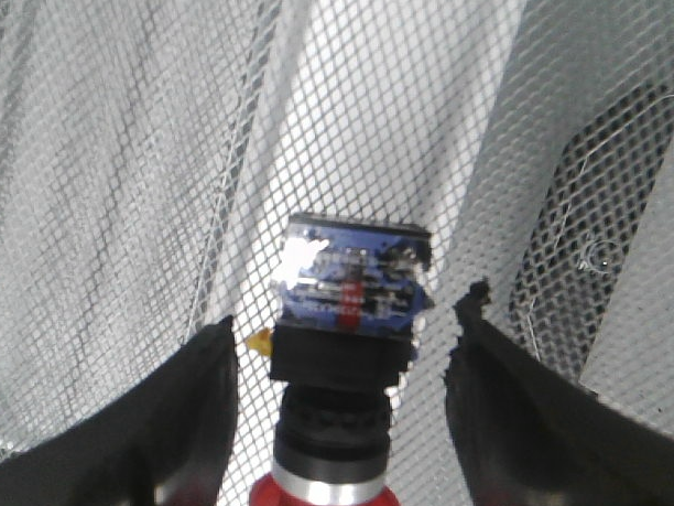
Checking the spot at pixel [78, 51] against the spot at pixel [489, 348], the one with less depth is the spot at pixel [489, 348].
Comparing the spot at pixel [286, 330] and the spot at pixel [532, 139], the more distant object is the spot at pixel [532, 139].
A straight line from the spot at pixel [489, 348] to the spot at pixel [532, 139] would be 0.163 m long.
